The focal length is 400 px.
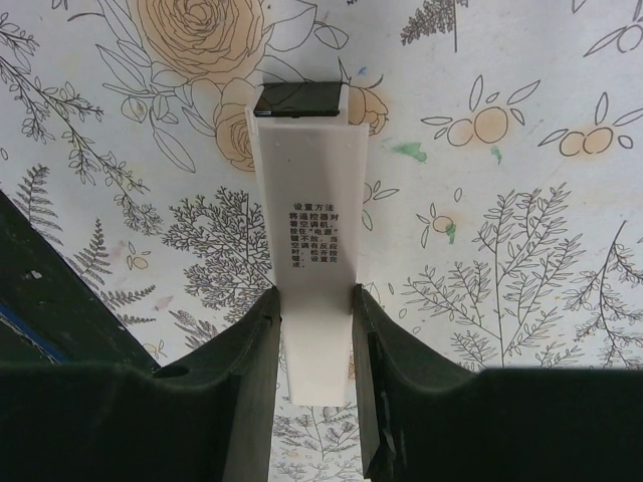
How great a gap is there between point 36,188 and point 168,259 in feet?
0.20

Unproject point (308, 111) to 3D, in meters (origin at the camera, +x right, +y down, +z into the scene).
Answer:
(-0.003, -0.034, 0.102)

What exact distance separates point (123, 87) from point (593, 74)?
0.15 metres

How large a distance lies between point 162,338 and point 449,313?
0.16 meters

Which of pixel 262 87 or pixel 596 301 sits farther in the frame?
pixel 596 301

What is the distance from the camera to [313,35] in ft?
0.39

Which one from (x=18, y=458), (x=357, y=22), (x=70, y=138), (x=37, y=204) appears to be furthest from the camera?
(x=37, y=204)

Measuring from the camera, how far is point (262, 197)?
0.12 meters

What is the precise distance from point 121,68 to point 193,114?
0.086 ft

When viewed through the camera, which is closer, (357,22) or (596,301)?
(357,22)

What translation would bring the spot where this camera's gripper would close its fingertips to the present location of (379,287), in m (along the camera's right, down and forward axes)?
(0.028, 0.001, 0.037)

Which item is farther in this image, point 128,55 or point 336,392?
point 336,392

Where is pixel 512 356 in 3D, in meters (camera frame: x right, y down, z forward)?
(0.104, 0.061, 0.213)

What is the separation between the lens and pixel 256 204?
160 millimetres

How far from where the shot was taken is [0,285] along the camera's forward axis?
0.699ft

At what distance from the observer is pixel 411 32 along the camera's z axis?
0.12 meters

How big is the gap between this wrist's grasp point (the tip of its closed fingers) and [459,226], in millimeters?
64

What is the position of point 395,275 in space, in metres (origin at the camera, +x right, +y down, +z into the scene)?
(0.033, 0.014, 0.180)

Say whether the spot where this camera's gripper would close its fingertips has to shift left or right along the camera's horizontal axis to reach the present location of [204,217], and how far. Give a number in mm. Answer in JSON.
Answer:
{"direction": "left", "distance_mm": 48}

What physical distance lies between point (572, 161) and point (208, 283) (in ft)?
0.53

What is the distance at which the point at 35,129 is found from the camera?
14.5cm

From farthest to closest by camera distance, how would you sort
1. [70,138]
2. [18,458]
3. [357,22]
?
[70,138] > [357,22] > [18,458]

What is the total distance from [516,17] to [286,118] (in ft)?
0.24

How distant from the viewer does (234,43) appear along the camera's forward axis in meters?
0.12

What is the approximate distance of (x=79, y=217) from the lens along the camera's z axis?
0.17 metres

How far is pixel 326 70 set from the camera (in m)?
0.12

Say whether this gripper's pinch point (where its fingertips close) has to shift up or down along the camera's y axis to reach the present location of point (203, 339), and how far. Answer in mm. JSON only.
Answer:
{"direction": "down", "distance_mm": 35}
